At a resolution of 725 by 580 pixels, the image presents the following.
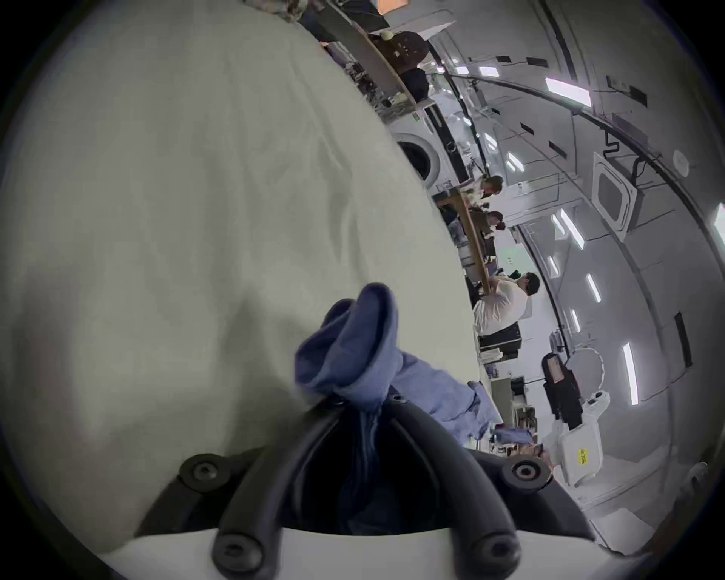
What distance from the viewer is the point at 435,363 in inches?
13.30

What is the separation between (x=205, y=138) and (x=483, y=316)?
87.90 inches

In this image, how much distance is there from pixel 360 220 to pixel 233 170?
0.150m

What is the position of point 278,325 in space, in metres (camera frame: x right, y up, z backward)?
(-0.047, -0.020, -0.114)

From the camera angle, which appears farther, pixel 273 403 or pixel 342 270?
pixel 342 270

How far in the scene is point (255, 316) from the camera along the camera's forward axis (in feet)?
0.337

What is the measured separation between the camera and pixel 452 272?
83.3 cm

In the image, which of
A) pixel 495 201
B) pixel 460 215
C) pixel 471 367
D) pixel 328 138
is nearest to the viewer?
pixel 328 138

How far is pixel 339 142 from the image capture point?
24.8cm

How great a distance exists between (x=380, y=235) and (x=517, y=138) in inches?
367.08

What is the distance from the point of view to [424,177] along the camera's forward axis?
4.165 ft

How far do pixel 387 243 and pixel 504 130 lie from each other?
29.556 ft

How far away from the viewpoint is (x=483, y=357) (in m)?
0.945

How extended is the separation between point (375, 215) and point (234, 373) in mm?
254

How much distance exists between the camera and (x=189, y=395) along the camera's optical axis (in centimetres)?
6.3

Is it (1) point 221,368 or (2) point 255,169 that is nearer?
(1) point 221,368

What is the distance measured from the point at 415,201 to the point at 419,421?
0.609 metres

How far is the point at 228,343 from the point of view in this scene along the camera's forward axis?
0.086 m

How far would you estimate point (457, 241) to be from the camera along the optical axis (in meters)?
2.664

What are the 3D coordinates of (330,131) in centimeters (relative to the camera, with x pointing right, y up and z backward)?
(-4.3, 21.4, -23.5)

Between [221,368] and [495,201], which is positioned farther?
[495,201]

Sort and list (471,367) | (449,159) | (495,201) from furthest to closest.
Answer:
1. (495,201)
2. (449,159)
3. (471,367)

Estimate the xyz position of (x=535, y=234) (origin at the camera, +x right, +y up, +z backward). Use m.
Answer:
(6.470, 2.113, -6.196)
